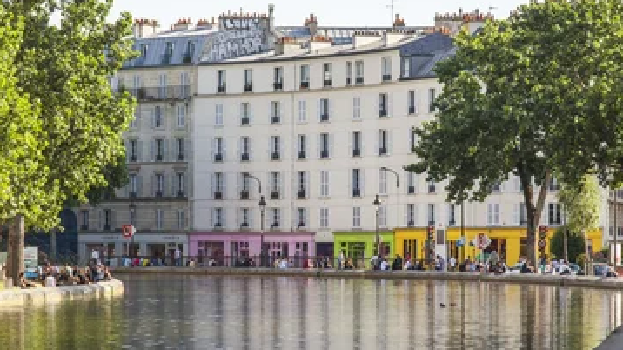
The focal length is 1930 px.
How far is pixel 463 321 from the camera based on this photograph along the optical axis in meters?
47.4

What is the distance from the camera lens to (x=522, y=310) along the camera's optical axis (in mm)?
54979

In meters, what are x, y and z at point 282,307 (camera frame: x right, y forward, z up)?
(-0.86, 57.57, -3.95)

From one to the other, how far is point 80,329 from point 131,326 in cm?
206

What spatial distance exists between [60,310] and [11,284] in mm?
22886

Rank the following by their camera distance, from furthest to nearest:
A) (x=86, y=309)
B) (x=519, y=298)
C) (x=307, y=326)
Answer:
(x=519, y=298)
(x=86, y=309)
(x=307, y=326)

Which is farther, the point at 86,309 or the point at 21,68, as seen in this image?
the point at 21,68

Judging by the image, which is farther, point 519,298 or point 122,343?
point 519,298

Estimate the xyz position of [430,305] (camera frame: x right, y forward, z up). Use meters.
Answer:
(3.69, 59.65, -4.04)

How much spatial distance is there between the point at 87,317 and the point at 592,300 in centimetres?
2174

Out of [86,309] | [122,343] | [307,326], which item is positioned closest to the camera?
[122,343]

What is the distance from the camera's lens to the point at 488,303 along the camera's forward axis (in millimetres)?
61629

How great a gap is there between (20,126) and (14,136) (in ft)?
4.33

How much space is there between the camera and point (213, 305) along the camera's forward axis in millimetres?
59433

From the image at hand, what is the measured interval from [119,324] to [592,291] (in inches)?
1405

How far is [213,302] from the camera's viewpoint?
63055 millimetres

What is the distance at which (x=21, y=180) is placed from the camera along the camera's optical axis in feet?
250

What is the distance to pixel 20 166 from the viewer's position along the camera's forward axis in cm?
7424

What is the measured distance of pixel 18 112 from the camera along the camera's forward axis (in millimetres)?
72983

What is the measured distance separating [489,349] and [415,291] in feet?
142

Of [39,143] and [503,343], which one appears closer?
[503,343]

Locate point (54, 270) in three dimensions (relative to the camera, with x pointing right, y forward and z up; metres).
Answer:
(-10.59, 79.26, -3.95)

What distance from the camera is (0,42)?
239ft
